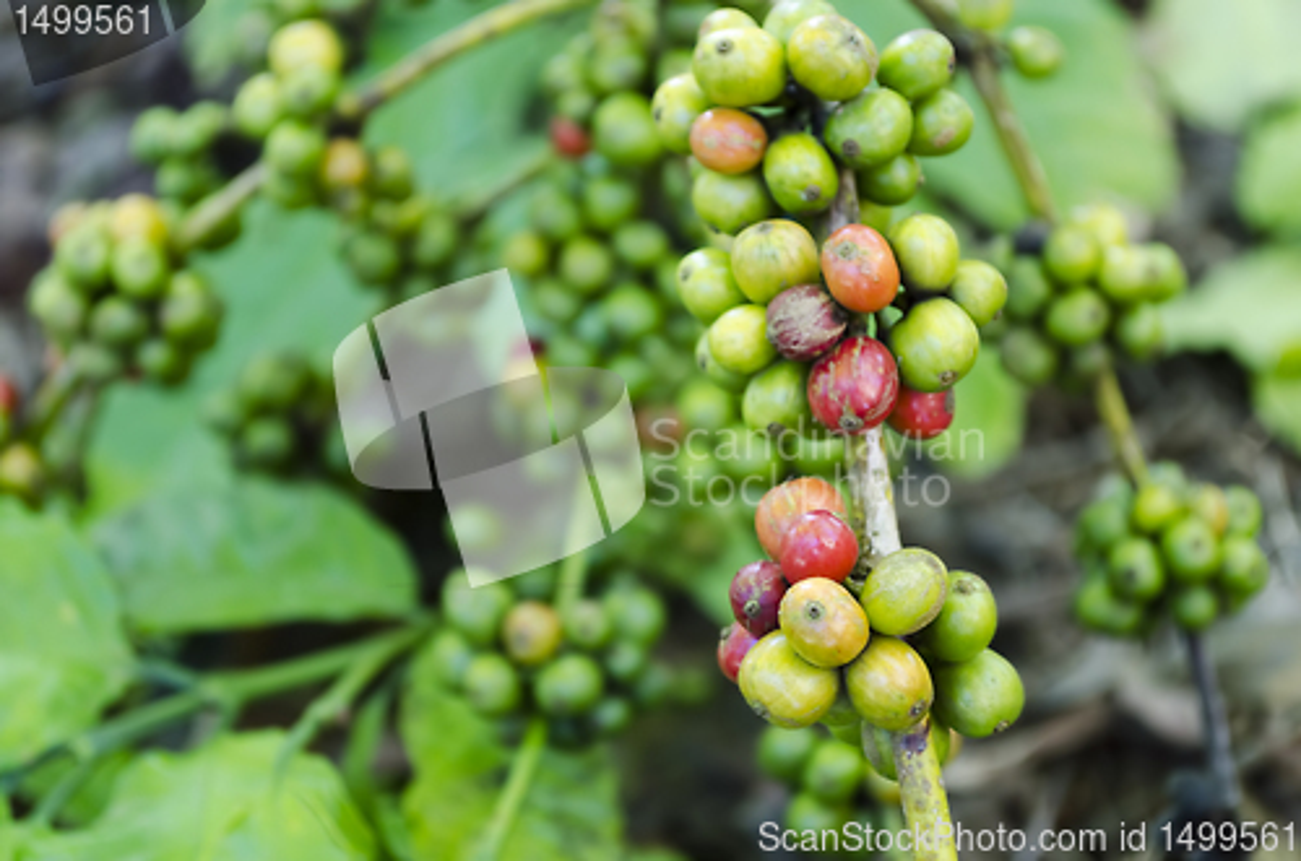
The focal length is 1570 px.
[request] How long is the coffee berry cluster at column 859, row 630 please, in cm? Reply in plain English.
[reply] The longest side of the coffee berry cluster at column 859, row 630 is approximately 4.0 cm.
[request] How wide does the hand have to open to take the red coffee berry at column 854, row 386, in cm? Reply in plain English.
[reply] To grasp the red coffee berry at column 854, row 386, the gripper must open about 1.3 cm.
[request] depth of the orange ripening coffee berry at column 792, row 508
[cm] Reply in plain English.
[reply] In this image, the depth of the orange ripening coffee berry at column 792, row 508 is roughly 21.4 cm.
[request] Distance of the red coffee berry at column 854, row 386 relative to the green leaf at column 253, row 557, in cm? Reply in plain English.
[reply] The distance of the green leaf at column 253, row 557 from the red coffee berry at column 854, row 386 is about 20.9 cm.
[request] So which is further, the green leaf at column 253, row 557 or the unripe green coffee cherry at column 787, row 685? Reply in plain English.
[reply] Depth comparison of the green leaf at column 253, row 557 and the unripe green coffee cherry at column 787, row 685: the farther is the green leaf.
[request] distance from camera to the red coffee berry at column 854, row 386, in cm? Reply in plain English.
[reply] The camera is separated from the red coffee berry at column 854, row 386 by 20.8 cm.
